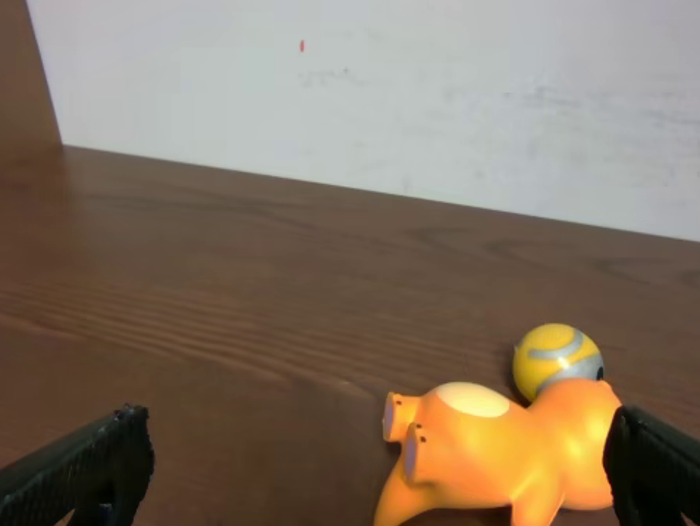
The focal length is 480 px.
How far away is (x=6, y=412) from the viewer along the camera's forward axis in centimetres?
29.7

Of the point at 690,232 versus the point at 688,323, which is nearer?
the point at 688,323

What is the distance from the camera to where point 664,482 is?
7.0 cm

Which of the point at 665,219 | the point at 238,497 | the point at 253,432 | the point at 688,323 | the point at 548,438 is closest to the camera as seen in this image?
the point at 548,438

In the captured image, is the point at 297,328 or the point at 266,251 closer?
the point at 297,328

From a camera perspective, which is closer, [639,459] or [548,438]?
[639,459]

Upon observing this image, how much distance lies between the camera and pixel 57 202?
536mm

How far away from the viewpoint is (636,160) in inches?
20.80

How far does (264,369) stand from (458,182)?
358 mm

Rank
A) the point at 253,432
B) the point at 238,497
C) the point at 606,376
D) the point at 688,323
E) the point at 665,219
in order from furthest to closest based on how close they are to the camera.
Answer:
the point at 665,219 > the point at 688,323 > the point at 606,376 > the point at 253,432 > the point at 238,497

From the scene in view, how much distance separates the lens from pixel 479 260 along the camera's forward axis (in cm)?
48.9

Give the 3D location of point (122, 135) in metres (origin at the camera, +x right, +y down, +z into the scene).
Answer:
(-0.303, -0.169, 0.647)

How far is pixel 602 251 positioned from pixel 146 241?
49.1 cm

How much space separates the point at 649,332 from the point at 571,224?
0.682 feet

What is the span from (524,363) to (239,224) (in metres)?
0.34

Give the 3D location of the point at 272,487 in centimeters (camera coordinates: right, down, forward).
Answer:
(-4.3, 12.5, 26.6)

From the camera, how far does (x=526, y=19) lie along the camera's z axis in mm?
480

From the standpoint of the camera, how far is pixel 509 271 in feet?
1.56

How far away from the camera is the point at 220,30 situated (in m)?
0.55

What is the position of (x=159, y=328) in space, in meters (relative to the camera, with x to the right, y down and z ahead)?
(-0.146, 0.050, 0.372)

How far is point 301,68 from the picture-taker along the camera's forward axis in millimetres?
552

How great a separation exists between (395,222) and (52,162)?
17.81 inches

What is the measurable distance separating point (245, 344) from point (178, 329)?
0.06 m
